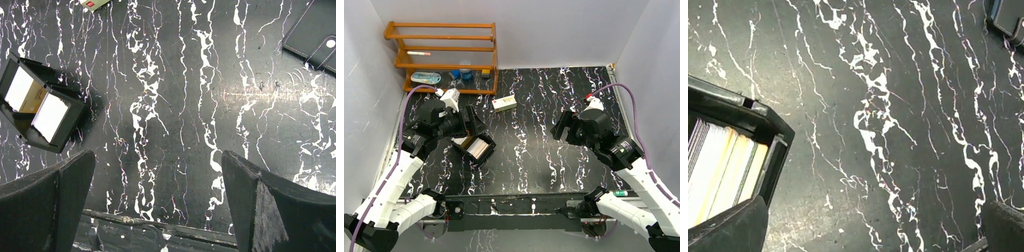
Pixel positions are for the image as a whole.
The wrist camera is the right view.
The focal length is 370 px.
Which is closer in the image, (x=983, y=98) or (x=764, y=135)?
(x=764, y=135)

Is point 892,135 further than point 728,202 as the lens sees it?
Yes

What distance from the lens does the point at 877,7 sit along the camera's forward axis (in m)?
0.45

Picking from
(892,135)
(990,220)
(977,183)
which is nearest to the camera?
(990,220)

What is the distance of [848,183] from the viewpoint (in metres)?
0.40

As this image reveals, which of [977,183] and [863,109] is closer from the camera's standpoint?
[863,109]

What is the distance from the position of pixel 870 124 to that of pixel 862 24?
115 millimetres

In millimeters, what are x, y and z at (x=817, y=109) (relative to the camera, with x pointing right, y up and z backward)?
(-40, 16, -395)

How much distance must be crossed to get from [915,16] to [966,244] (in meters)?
0.30

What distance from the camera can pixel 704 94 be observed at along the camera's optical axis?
0.27 metres

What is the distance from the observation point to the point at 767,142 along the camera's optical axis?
12.74 inches

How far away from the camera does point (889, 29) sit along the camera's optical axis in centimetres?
45.0

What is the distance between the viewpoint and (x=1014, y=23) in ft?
1.78

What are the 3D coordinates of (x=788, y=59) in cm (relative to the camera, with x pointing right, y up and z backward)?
(-6.7, 6.6, -38.6)

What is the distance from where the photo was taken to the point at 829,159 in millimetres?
396

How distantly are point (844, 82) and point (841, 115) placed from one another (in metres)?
0.04

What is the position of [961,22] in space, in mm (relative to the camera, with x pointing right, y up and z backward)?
(145, 140, -510)

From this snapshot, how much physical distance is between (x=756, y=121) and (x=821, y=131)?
0.10 m

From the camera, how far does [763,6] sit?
1.244 feet

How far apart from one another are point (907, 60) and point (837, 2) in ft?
0.35

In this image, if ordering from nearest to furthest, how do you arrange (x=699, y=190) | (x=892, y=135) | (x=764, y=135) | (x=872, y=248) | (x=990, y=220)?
(x=990, y=220) → (x=699, y=190) → (x=764, y=135) → (x=872, y=248) → (x=892, y=135)

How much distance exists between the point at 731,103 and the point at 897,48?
0.24m

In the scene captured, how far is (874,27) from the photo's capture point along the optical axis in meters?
0.44
